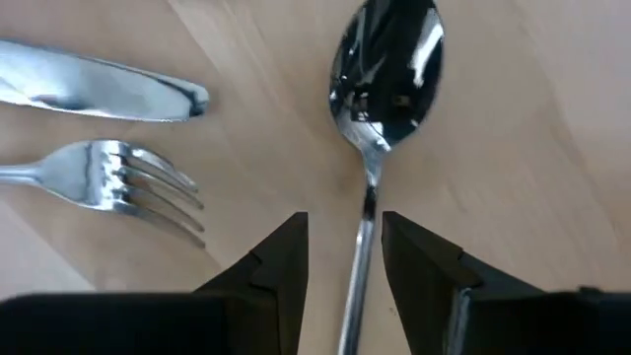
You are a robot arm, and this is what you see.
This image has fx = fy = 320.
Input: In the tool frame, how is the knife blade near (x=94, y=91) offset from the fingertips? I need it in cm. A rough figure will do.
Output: You'd move 9 centimeters left, 4 centimeters up and 2 centimeters forward.
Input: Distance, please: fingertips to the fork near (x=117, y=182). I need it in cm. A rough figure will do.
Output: 8 centimeters away.
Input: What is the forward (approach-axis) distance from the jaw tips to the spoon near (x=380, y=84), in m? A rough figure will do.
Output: The spoon near (x=380, y=84) is 0.01 meters ahead.
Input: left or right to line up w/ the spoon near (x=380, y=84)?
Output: Going by the photo, right.
